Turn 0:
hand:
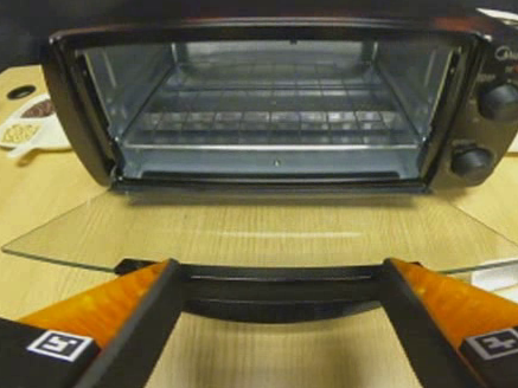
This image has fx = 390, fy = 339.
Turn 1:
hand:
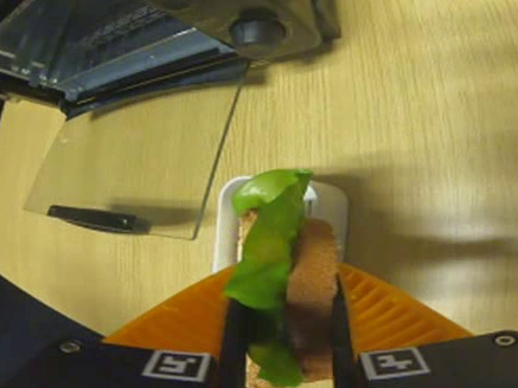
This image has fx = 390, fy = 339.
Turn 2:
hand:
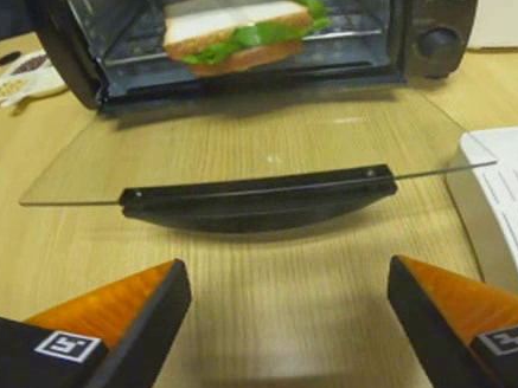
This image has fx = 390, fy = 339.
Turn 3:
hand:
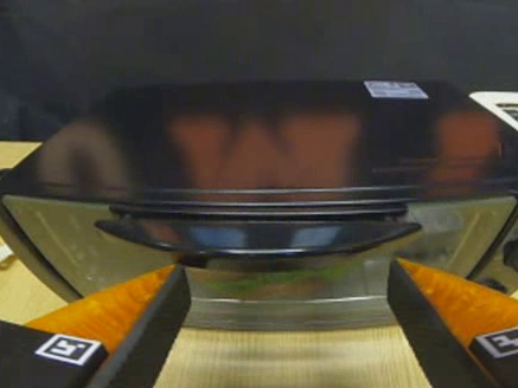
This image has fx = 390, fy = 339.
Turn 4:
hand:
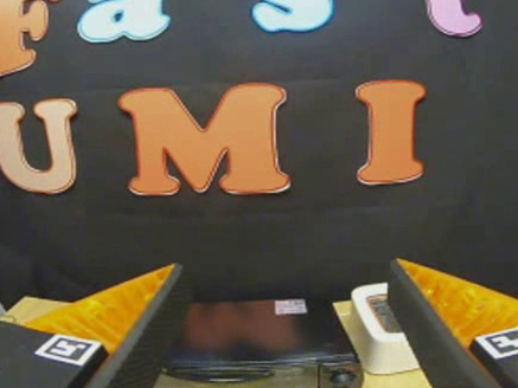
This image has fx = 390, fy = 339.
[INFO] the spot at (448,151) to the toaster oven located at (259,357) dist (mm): 695
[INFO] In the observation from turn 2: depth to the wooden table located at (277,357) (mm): 201
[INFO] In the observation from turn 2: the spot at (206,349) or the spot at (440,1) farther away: spot at (440,1)
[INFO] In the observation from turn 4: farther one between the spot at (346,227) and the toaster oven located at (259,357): spot at (346,227)
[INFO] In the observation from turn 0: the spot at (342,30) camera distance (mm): 207
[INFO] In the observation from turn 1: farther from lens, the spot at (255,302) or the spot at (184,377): spot at (255,302)
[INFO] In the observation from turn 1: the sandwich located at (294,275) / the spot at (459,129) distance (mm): 169
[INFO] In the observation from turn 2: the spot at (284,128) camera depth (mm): 313
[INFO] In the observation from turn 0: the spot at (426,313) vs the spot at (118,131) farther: spot at (118,131)
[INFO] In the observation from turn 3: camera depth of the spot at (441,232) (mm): 182
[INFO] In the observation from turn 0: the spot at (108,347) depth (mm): 92
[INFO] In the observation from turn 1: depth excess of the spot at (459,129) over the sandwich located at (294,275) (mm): 97
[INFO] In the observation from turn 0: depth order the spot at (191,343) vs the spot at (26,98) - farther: spot at (26,98)
